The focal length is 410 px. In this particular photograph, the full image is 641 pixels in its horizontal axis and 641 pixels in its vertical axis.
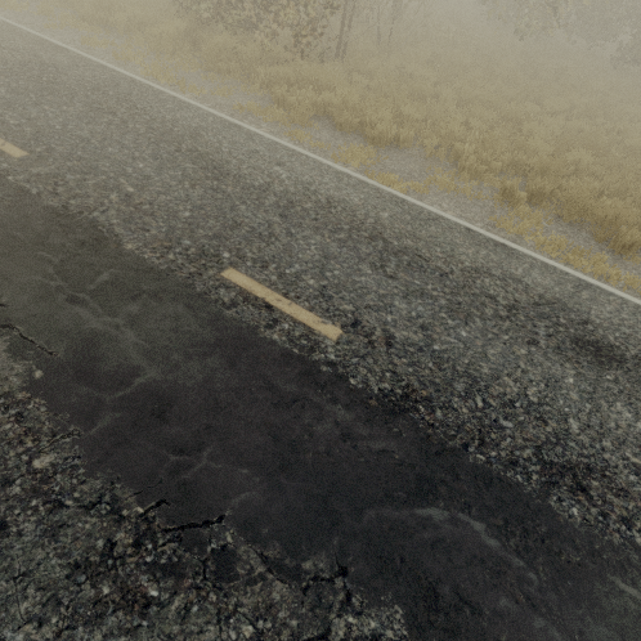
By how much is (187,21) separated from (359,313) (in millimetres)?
10618

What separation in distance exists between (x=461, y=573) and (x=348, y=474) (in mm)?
1034

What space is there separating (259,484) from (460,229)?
5.02m

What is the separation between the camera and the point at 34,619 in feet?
7.68

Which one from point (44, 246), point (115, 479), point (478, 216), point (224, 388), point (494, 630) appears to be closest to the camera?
point (494, 630)

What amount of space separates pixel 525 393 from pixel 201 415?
308cm

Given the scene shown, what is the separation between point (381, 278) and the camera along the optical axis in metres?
5.02

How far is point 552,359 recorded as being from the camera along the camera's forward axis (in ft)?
14.5

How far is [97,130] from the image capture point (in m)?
6.70

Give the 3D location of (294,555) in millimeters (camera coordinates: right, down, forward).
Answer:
(-173, 1589, 2694)

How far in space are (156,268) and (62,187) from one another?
2003mm

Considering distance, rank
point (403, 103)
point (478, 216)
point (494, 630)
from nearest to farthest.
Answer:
1. point (494, 630)
2. point (478, 216)
3. point (403, 103)

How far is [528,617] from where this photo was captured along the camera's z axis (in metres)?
2.56

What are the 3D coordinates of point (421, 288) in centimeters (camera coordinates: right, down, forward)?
(124, -37, 499)

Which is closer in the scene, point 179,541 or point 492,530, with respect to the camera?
point 179,541

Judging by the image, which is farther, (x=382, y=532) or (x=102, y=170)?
(x=102, y=170)

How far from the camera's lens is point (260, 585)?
255cm

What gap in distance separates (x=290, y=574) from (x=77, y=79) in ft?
30.6

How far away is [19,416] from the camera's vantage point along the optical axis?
3.19m

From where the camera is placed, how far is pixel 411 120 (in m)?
9.36

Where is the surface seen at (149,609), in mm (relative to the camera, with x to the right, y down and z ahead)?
(-1017, 1736, 2415)

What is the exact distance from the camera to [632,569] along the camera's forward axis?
2854 millimetres
